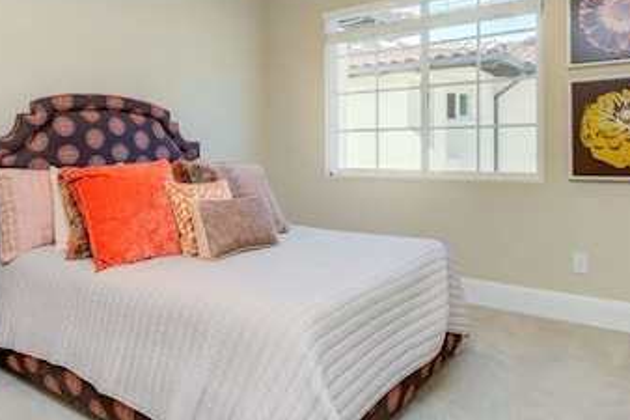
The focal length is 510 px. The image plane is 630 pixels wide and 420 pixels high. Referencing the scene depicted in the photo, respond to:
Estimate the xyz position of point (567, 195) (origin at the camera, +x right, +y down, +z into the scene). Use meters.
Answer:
(1.67, -0.11, 3.42)

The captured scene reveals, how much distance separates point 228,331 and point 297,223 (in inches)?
118

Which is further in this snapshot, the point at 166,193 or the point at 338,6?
the point at 338,6

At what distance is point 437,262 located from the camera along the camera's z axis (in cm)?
258

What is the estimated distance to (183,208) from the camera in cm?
252

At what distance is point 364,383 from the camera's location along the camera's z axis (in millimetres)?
1851

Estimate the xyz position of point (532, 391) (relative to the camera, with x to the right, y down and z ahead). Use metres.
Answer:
(1.02, 0.84, 2.52)

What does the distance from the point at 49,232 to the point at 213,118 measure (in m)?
1.85

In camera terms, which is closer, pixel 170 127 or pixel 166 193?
pixel 166 193

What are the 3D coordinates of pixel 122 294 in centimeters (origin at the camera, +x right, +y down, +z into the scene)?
(-77, 32, 203)

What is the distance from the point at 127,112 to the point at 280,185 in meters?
1.72

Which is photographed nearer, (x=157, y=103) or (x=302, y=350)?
(x=302, y=350)

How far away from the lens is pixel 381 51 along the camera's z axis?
4.12 metres

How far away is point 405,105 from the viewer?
13.3 ft

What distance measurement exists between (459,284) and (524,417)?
0.69 meters

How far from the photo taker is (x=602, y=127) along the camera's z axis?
3207 mm

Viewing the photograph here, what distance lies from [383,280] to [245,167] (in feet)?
4.92

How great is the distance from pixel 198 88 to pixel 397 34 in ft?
5.47

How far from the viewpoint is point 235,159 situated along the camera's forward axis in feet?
14.6

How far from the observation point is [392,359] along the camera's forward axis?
2.05 m

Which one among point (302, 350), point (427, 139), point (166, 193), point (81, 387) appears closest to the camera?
point (302, 350)

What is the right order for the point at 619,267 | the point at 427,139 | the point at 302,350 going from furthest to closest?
the point at 427,139, the point at 619,267, the point at 302,350

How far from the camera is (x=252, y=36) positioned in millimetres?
4523
